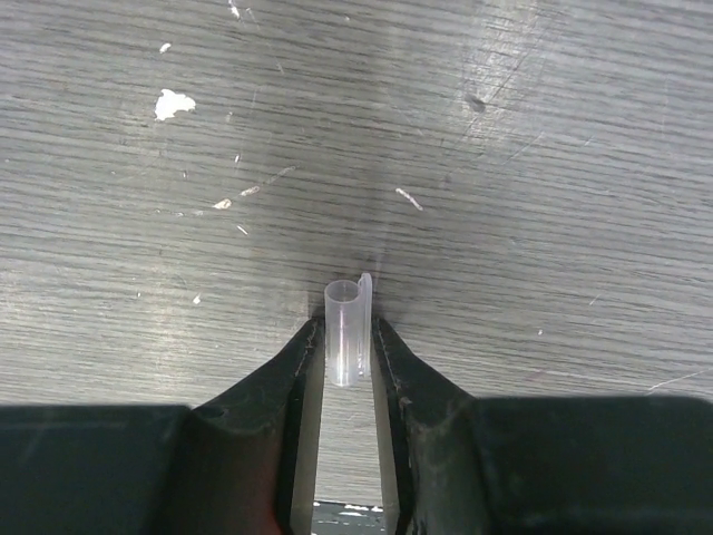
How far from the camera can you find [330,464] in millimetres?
203

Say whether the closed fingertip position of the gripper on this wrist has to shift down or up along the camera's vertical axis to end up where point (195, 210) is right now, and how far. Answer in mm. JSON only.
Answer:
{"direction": "up", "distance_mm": 36}

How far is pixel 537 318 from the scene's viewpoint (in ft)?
0.481

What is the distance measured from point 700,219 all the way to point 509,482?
131mm

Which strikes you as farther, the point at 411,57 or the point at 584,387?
the point at 584,387

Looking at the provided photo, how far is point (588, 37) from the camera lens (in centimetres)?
9.6

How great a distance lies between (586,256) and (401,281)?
2.21 inches

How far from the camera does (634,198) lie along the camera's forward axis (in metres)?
0.120

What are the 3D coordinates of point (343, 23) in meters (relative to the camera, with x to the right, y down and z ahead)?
(-0.002, -0.055, 0.096)

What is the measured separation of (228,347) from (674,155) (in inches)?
5.79

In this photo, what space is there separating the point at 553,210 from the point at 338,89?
0.222 feet

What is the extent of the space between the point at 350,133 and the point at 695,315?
131 millimetres

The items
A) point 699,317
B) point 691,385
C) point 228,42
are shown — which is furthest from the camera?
point 691,385

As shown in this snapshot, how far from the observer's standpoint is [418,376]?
9.2 centimetres

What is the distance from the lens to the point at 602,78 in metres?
0.101

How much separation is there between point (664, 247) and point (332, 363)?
0.110 meters

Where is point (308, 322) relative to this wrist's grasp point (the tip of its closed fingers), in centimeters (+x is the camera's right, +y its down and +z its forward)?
(-1.1, -0.2, -1.3)

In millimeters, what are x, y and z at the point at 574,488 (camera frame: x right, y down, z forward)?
(16, 15, 30)

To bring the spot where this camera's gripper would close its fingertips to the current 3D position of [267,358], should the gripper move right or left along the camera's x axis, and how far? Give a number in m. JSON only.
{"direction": "left", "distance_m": 0.028}

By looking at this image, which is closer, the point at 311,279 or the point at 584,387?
the point at 311,279

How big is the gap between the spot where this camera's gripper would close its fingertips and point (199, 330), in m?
0.050

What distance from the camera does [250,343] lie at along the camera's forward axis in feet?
0.511

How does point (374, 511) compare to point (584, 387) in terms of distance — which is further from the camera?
point (374, 511)

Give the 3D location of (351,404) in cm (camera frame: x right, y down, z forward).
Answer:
(0.0, 5.3, 17.6)

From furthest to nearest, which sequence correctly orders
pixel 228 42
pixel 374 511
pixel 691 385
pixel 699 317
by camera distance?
pixel 374 511, pixel 691 385, pixel 699 317, pixel 228 42

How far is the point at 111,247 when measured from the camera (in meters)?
0.132

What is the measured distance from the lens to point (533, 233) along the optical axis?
12.7 cm
